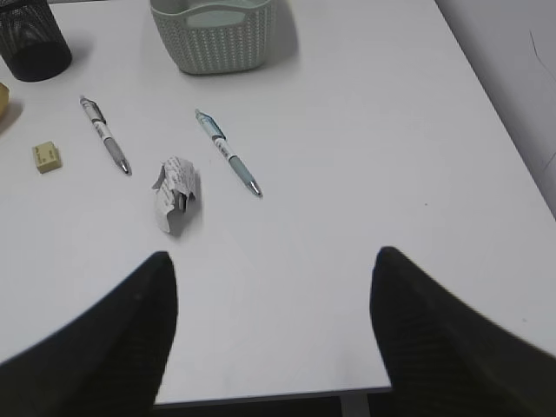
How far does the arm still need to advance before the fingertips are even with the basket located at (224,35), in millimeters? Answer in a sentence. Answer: In the pointing direction, the distance still to close between the jaws and the basket located at (224,35) is 419 millimeters.
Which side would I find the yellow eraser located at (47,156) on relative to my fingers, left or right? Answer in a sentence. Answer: For alignment with the yellow eraser located at (47,156), the direction of travel is left.
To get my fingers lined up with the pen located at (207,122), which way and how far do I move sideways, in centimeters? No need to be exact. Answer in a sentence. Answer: Seen from the wrist camera, the pen located at (207,122) is offset from the fingertips by 7 centimeters to the left.
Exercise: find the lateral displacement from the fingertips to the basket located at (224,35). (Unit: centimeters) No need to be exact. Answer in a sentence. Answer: The horizontal offset in the image from the tool tip to the basket located at (224,35) is 5 centimeters to the left.
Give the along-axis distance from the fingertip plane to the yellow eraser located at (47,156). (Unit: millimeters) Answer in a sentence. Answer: The approach-axis offset between the TCP and the yellow eraser located at (47,156) is 331 millimeters.
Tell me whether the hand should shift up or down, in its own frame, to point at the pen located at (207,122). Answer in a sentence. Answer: In gripper coordinates, the vertical direction toward the pen located at (207,122) is down.
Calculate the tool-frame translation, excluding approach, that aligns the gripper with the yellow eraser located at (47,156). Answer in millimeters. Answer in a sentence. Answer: The alignment correction needed for the yellow eraser located at (47,156) in the gripper frame is 232 millimeters to the left and 79 millimeters down.
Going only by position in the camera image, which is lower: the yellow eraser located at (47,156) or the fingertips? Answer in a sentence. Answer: In the camera image, the fingertips appear lower than the yellow eraser located at (47,156).
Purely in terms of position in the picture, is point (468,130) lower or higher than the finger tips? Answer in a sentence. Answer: Point (468,130) is higher in the picture.
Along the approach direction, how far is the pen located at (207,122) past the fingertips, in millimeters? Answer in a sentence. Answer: The pen located at (207,122) lies ahead of the gripper tips, along the gripper axis, by 373 millimeters.
